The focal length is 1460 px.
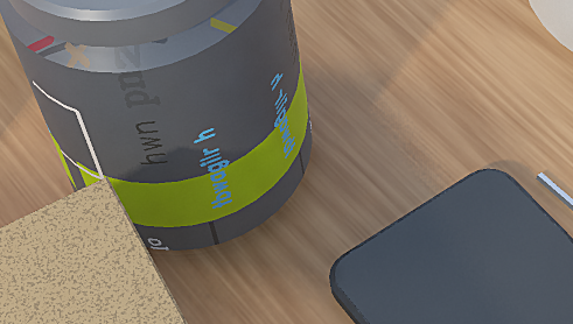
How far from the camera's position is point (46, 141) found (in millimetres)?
521

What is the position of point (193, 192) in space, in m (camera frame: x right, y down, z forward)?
(-0.029, 0.010, 0.454)

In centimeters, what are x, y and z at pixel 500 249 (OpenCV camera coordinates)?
(6.7, 2.8, 46.4)

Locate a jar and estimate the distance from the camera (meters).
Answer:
(159, 49), 0.403 meters

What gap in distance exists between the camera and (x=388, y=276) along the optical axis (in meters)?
0.463

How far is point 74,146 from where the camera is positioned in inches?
17.66

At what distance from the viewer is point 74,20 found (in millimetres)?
394

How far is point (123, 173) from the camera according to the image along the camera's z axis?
0.447 m

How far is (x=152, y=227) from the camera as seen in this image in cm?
47.1

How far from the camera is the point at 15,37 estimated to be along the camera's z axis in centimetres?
41.8

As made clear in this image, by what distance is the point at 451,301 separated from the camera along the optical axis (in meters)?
0.456
